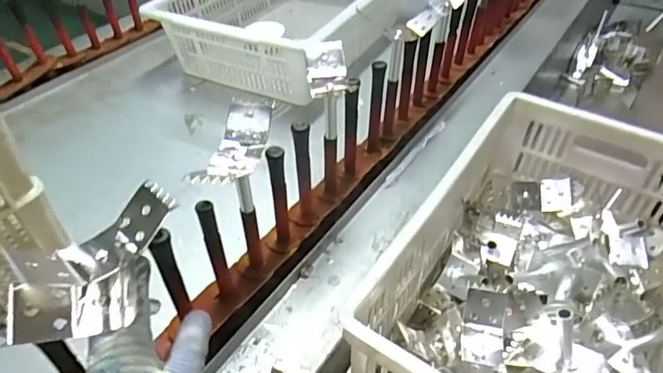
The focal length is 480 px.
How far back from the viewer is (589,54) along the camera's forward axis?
112.7cm

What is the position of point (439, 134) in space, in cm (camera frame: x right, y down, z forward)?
(17.0, -8.3, 76.1)

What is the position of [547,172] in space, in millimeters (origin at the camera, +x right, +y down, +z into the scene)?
(325, -21, 725)

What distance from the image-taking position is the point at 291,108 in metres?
0.856

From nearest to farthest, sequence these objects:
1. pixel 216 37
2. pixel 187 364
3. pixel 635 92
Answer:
pixel 187 364
pixel 216 37
pixel 635 92

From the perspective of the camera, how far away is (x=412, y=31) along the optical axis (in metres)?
0.630

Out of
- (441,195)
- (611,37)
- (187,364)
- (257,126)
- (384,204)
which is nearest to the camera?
(187,364)

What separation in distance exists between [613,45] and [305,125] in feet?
3.331

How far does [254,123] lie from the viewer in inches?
18.66

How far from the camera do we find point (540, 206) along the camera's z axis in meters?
0.708

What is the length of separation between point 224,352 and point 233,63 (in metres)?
0.515

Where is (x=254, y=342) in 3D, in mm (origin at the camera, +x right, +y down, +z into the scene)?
(-83, 168, 519)

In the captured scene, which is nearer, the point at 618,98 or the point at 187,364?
the point at 187,364

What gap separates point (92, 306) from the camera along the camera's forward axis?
367 mm

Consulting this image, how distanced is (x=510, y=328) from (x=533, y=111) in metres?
0.308

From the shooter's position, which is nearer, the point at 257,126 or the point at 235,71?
the point at 257,126

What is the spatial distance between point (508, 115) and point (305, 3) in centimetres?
63.2

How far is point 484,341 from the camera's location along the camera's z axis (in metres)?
0.537

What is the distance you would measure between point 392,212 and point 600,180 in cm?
30.0

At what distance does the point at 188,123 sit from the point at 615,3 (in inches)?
49.08

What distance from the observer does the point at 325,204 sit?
633mm

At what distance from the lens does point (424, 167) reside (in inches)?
28.09

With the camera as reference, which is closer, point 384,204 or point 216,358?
point 216,358
